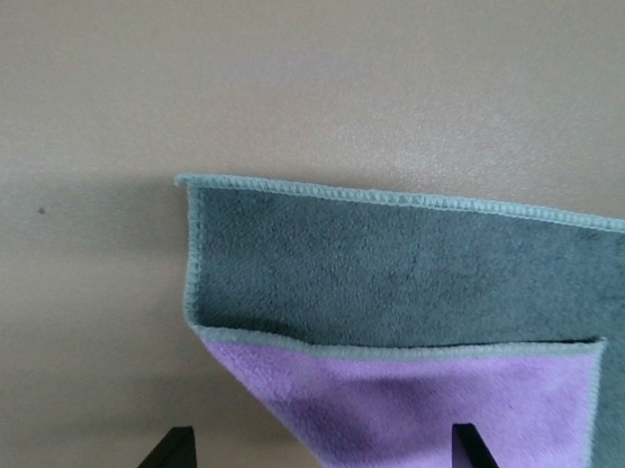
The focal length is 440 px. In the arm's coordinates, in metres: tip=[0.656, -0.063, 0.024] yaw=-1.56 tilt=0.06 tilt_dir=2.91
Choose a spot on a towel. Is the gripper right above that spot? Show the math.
Towel: at (309, 264)
Spot straight below the gripper: (328, 404)
Gap right in the picture ≈ -0.007 m
Gap up in the picture ≈ 0.058 m
Picture right, in the arm's axes = (cos(yaw), sin(yaw)) = (cos(-1.56), sin(-1.56)) = (0.011, -1.000)
Picture up, in the arm's axes = (-sin(yaw), cos(yaw)) = (1.000, 0.011)
Move = gap right · picture right + gap up · picture up = -0.007 · (0.011, -1.000) + 0.058 · (1.000, 0.011) = (0.058, 0.008) m
Goal = tip + move = (0.656, -0.063) + (0.058, 0.008) = (0.714, -0.055) m
Distance to move = √(0.058² + 0.008²) = 0.059 m
Lined up (within 0.02 m)? 0.059 ≥ 0.02, so no
